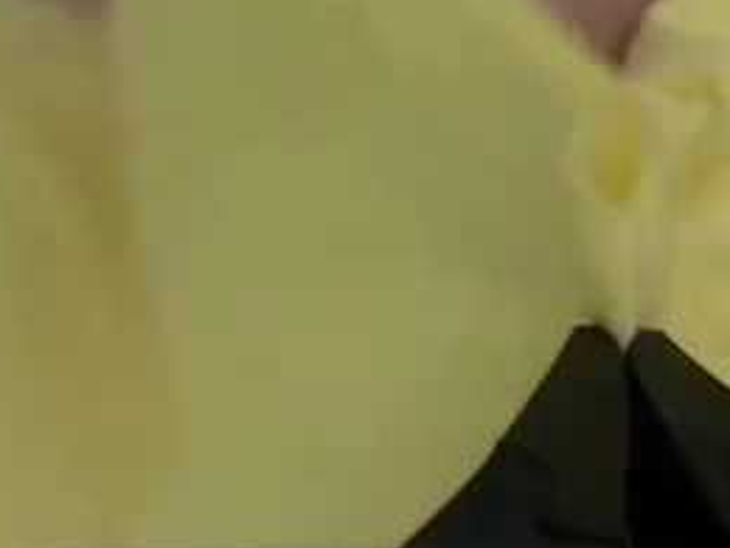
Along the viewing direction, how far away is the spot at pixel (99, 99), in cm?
23.7 cm.

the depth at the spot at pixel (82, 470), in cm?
21.1 cm.

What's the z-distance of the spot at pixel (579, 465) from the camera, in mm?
71 mm.

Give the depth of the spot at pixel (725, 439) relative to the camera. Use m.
0.072 m.

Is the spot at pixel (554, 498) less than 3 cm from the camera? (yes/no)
No.

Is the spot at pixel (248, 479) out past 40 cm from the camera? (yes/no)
No.

